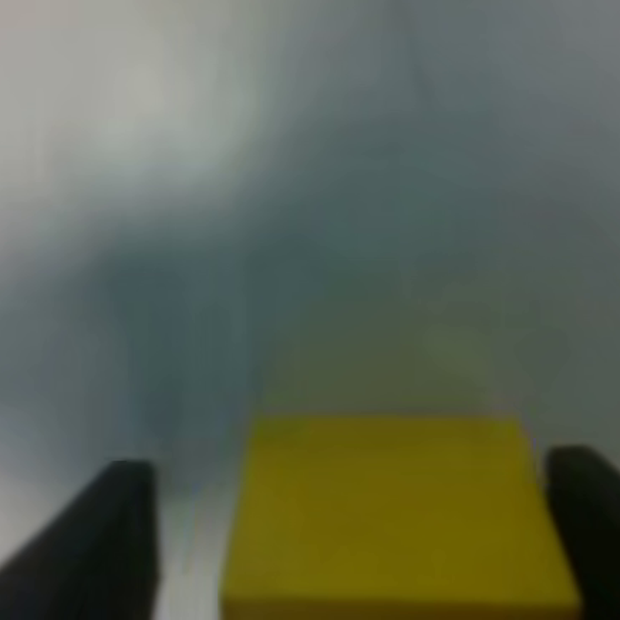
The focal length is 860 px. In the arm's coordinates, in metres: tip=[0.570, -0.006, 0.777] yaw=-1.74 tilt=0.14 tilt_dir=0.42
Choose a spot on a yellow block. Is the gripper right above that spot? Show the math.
Yellow block: at (380, 516)
Spot straight below the gripper: (329, 495)
Offset right in the picture ≈ 0.006 m
Offset up in the picture ≈ 0.004 m
Picture right, in the arm's axes = (cos(yaw), sin(yaw)) = (cos(-1.74), sin(-1.74)) = (-0.168, -0.986)
Picture up, in the arm's axes = (-sin(yaw), cos(yaw)) = (0.986, -0.168)
Move = offset right × picture right + offset up × picture up = 0.006 × (-0.168, -0.986) + 0.004 × (0.986, -0.168) = (0.003, -0.007) m
Target = tip + move = (0.570, -0.006) + (0.003, -0.007) = (0.573, -0.013) m
Distance to move = √(0.003² + (-0.007)²) = 0.008 m
Lined up (within 0.02 m)? 0.008 < 0.02, so yes
